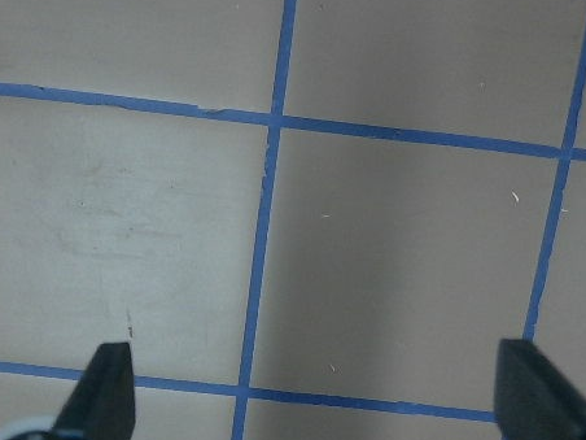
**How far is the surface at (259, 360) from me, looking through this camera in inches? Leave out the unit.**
20.8

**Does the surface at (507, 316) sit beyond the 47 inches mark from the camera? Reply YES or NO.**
NO

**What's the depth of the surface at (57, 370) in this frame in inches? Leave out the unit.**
20.6

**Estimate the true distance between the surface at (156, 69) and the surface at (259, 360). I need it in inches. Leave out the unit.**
10.2

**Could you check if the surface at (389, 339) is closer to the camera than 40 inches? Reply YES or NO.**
YES

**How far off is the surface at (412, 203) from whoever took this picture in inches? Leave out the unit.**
19.9

